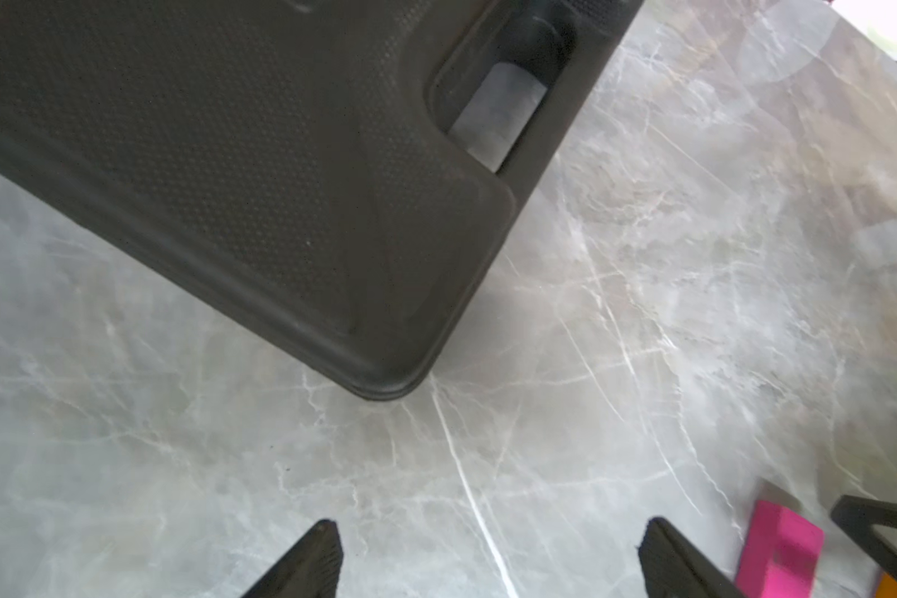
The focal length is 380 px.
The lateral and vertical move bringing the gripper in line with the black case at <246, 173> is 0.058 meters to the left and 0.079 meters up.
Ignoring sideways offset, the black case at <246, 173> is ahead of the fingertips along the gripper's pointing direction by 0.033 meters.
